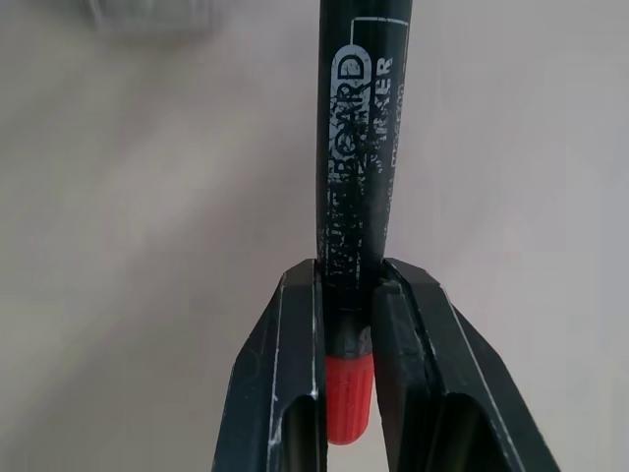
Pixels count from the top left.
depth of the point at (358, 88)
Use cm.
The point at (358, 88) sits about 6.6 centimetres away.

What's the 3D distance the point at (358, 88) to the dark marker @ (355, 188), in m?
About 0.018 metres, straight-line.

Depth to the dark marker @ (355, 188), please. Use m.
It's about 0.073 metres away.

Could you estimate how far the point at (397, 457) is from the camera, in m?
Roughly 0.065 metres.

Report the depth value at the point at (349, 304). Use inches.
Roughly 3.3 inches.

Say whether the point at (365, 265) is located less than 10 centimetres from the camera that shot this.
yes

